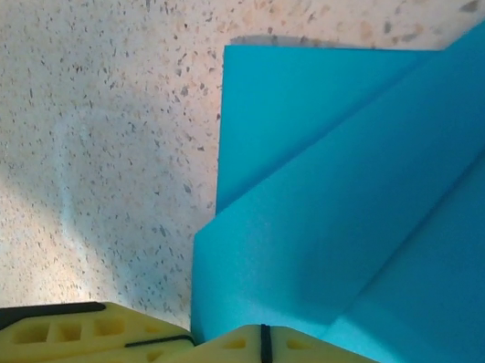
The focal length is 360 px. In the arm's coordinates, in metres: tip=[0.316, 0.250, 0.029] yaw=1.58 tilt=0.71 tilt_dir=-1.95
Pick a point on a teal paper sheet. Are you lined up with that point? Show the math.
Teal paper sheet: pixel (288, 255)
Where the gripper would land if lowered straight down: (299, 320)
Error right in the picture ≈ -0.003 m
Error up in the picture ≈ 0.020 m
Picture right, in the arm's axes = (cos(yaw), sin(yaw)) = (cos(1.58), sin(1.58)) = (-0.009, 1.000)
Picture up, in the arm's axes = (-sin(yaw), cos(yaw)) = (-1.000, -0.009)
Move = error right · picture right + error up · picture up = -0.003 · (-0.009, 1.000) + 0.020 · (-1.000, -0.009) = (-0.020, -0.003) m
New position = tip + move = (0.316, 0.250) + (-0.020, -0.003) = (0.296, 0.247) m
Length of the move = √((-0.020)² + (-0.003)²) = 0.02022 m
Lined up (within 0.02 m)? 0.02022 ≥ 0.02, so no
